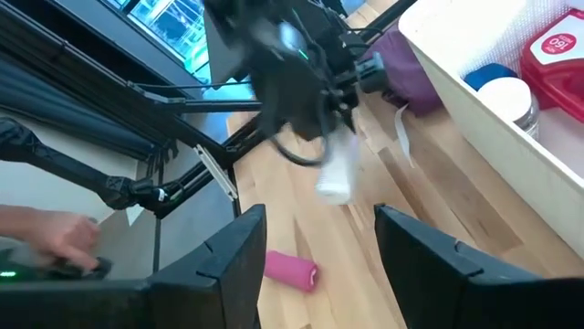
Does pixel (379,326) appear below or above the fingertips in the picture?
below
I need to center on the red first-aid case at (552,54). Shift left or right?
right
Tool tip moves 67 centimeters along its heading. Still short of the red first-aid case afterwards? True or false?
false
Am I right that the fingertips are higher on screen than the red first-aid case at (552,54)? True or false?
false
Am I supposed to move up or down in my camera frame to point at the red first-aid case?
up
